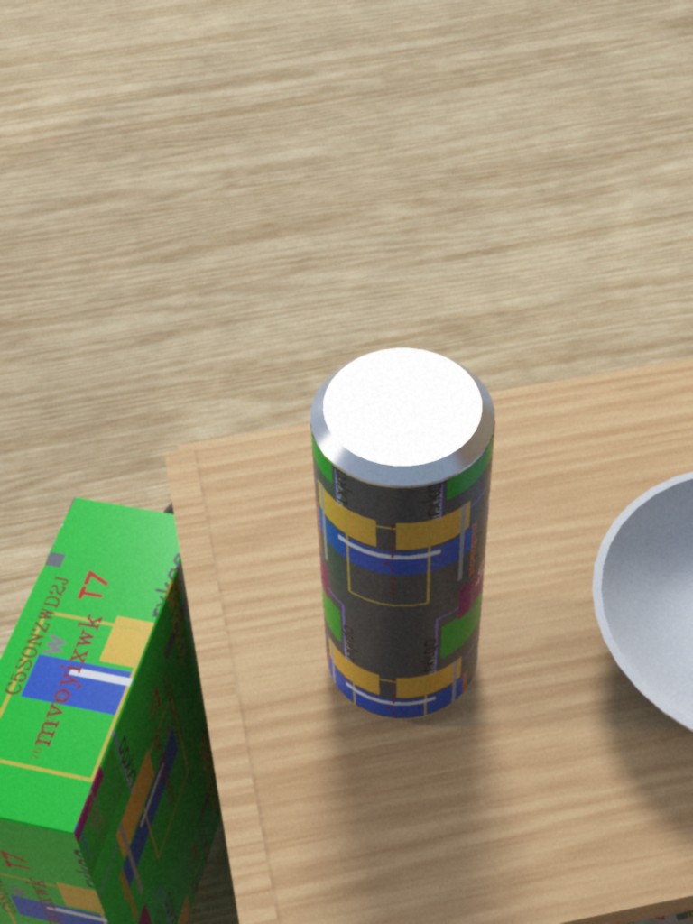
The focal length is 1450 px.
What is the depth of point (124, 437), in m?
1.803
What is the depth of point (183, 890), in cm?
74.1
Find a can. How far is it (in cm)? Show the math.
Position in the image: (402, 527)
Edges: (318, 534), (486, 534)
Span in pixels = 486 - 318 = 168 px
Actual span: about 5.1 cm
Distance from the camera = focal length * actual span / span in pixels = 1450 * 5.1 / 168 = 44.0 cm
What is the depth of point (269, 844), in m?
0.472
